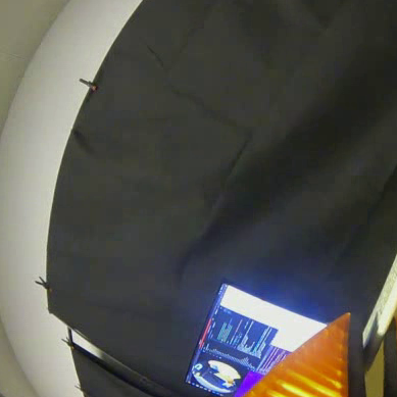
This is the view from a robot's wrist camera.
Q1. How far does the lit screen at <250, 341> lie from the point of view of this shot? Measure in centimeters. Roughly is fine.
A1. Estimated at 89 cm.

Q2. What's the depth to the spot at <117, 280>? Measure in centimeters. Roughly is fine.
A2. It's about 126 cm away.

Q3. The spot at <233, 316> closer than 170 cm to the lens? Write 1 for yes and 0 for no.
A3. 1

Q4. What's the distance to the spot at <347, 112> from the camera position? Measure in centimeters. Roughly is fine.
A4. It's roughly 82 cm from the lens.

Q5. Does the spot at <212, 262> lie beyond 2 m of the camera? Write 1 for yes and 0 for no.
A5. 0

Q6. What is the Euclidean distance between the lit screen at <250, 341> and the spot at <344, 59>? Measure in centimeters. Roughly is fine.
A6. Around 96 cm, point to point.

